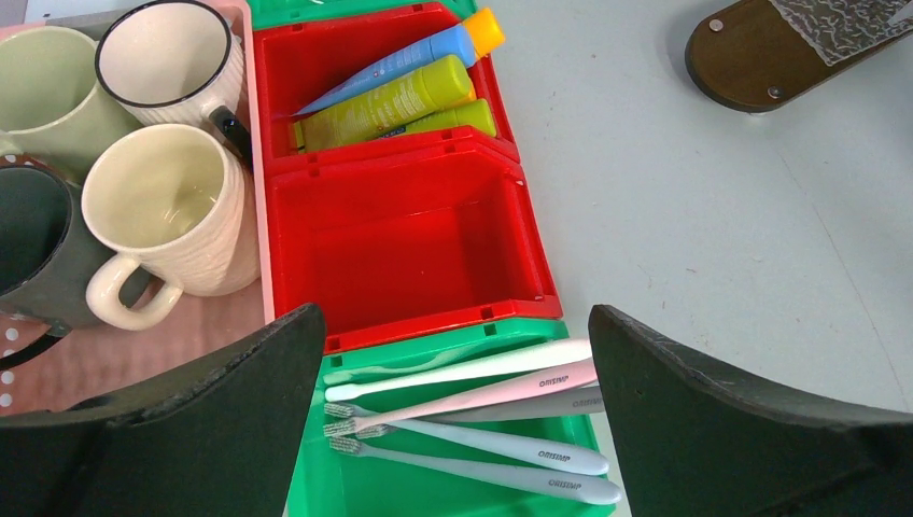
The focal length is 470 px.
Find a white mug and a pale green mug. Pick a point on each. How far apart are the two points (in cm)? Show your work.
White mug: pixel (169, 212), depth ≈ 35.7 cm
Pale green mug: pixel (65, 121), depth ≈ 29.3 cm
Difference in the image plane ≈ 5.9 cm
Depth difference = 35.7 − 29.3 = 6.4 cm
Distance = √(difference in the image plane² + depth difference²) = √(5.9² + 6.4²) = 8.7 cm
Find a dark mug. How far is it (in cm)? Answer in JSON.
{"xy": [52, 257], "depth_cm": 26.5}
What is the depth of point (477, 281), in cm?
35.2
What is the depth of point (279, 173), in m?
0.29
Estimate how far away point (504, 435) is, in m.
0.28
